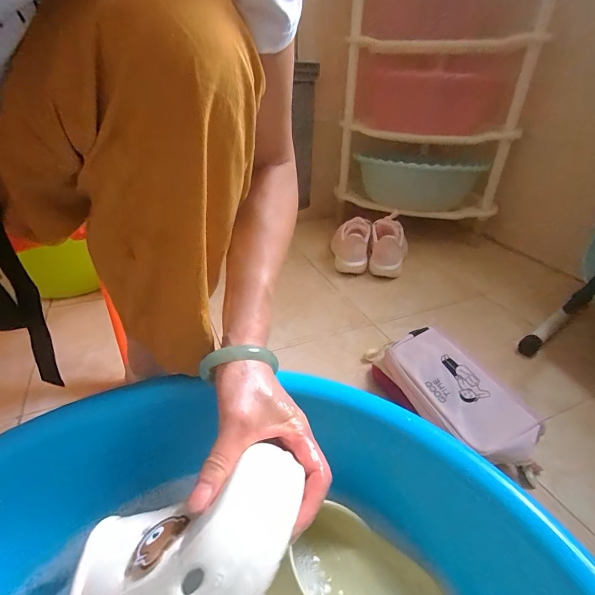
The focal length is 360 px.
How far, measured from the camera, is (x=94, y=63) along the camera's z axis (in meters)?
0.189

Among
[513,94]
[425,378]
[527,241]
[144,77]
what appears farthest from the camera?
[527,241]

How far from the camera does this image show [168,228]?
0.252m

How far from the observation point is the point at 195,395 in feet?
1.287

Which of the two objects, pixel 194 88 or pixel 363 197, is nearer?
pixel 194 88

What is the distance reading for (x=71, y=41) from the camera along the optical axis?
18.7 cm

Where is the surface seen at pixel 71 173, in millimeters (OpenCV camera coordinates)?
(-160, -88, 256)

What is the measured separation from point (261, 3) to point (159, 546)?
1.093 feet

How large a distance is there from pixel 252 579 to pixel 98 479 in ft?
0.756

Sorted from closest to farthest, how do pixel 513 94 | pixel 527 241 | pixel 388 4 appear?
1. pixel 513 94
2. pixel 527 241
3. pixel 388 4

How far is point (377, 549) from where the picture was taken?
309 mm

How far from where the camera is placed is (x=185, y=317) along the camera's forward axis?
0.998 ft

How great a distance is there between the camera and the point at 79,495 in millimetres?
339

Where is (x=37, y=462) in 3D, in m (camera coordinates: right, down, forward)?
(-0.240, 0.152, 0.334)

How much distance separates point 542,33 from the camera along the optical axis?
76.4 centimetres

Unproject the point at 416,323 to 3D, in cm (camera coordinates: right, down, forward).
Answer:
(23.4, 5.1, 71.0)

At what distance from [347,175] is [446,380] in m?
0.752

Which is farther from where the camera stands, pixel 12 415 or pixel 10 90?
pixel 12 415

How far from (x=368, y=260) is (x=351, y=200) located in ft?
0.932

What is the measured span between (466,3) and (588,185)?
59.3cm

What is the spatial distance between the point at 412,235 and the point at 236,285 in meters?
0.857

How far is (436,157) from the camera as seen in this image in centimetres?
116.8

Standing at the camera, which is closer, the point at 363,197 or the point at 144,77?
the point at 144,77
